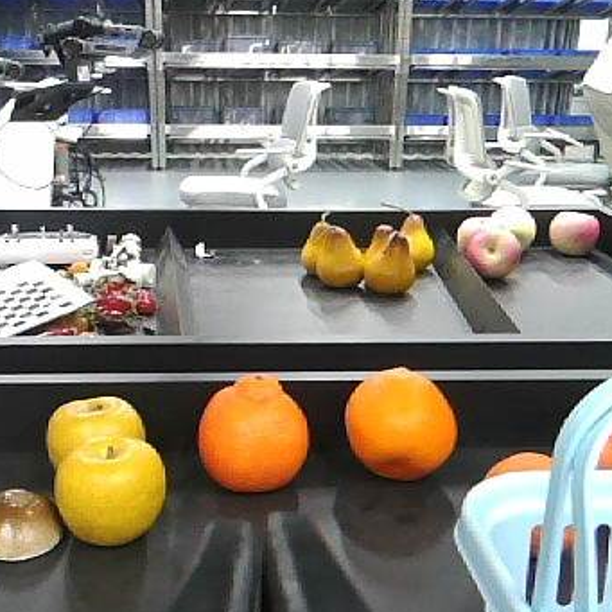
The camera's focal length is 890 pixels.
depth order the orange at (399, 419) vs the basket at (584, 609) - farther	orange
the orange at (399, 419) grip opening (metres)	0.088
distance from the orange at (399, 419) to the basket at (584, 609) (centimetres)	39.5
